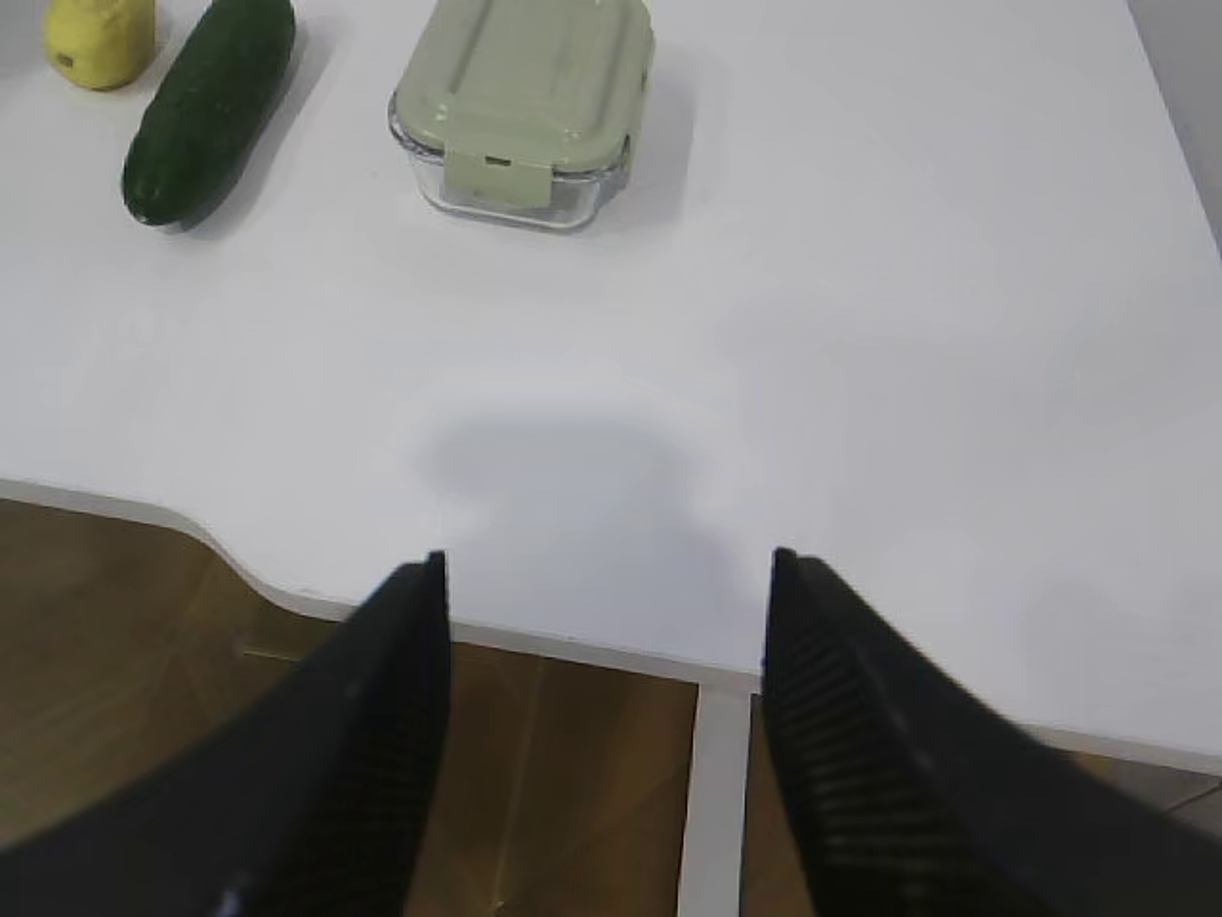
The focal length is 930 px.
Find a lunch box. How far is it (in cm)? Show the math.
Position in the image: (526, 106)
Edges: (388, 116), (640, 116)
Size in pixels = 640 - 388 = 252 px
Actual size ~ 10.9 cm
Depth = focal length * actual size / size in pixels = 930 * 10.9 / 252 = 40.2 cm
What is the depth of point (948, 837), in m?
0.065
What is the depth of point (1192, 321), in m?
0.446
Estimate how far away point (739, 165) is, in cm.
48.2
